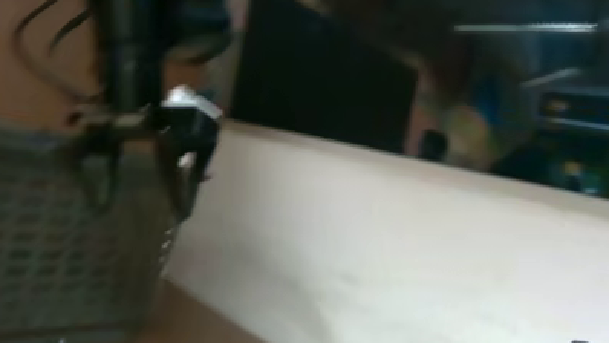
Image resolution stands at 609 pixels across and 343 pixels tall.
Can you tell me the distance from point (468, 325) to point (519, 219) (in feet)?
0.530

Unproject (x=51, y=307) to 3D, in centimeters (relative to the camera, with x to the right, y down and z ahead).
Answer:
(-33.6, 18.0, 65.8)

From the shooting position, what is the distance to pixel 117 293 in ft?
2.374

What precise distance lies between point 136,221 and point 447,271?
45.1cm

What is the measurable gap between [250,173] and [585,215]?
24.92 inches

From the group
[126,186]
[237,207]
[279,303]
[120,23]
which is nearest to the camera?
[120,23]

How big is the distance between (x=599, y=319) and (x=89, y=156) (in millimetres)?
597

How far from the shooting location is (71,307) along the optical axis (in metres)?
0.678

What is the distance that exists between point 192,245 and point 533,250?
2.450 ft

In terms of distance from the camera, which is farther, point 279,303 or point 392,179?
point 279,303

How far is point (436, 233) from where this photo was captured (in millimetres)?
731

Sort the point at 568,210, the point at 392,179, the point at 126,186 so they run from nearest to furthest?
the point at 568,210, the point at 126,186, the point at 392,179

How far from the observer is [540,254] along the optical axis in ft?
2.064

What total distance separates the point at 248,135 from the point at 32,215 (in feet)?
1.698

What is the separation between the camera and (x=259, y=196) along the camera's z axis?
1006mm

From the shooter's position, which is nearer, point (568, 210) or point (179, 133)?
point (179, 133)

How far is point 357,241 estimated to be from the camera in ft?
2.708

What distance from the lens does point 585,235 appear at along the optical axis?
0.599m

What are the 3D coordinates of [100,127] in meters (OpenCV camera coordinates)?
(-0.196, -0.042, 0.482)

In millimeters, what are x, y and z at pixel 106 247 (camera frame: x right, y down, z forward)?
(-274, 105, 688)

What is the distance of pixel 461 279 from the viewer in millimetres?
694

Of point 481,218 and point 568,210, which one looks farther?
point 481,218

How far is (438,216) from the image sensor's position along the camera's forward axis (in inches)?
28.89
